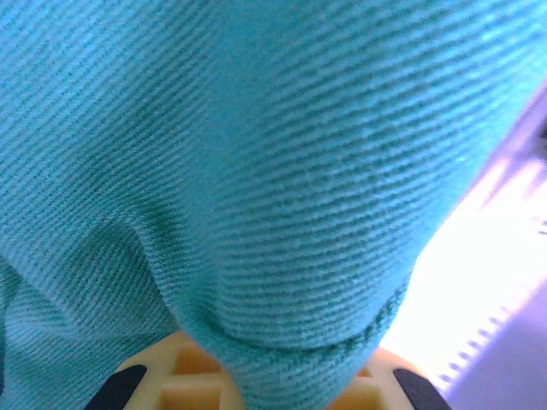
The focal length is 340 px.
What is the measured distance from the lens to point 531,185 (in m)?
0.206

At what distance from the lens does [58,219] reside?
82 mm

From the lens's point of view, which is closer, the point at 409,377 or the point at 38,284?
the point at 409,377

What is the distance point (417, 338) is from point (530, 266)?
0.340ft

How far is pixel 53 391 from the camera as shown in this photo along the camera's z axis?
0.345 ft

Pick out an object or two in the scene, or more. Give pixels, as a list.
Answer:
- pants [256, 171]

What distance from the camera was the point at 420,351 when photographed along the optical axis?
221mm

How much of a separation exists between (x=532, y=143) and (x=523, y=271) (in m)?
0.098

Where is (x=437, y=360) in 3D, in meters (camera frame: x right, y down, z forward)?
(0.119, 0.107, 0.234)

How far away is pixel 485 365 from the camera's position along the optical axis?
269mm

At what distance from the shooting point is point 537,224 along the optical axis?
223 millimetres

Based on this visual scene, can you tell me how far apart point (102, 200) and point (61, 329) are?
4.3cm

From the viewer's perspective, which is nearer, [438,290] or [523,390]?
[438,290]

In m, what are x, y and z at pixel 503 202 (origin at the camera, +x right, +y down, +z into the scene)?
(0.143, -0.003, 0.201)

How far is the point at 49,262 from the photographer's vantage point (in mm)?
84

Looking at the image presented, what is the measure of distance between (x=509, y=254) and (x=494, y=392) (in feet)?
0.508

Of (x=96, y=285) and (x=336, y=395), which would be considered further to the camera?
(x=96, y=285)

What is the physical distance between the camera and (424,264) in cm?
19.1
